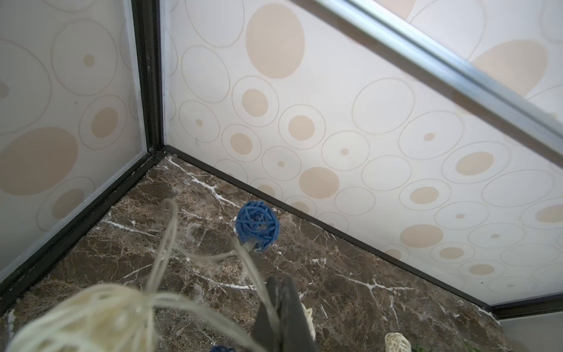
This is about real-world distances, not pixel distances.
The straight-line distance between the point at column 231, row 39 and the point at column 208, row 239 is 14.4 inches.
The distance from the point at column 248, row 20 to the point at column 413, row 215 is 22.3 inches.
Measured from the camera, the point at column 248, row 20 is 12.9 inches away.
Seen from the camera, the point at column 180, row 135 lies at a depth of 20.4 inches.
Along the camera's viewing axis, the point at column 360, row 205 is 21.3 inches out.
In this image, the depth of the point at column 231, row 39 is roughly 13.8 inches.
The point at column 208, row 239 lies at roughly 16.5 inches from the camera.
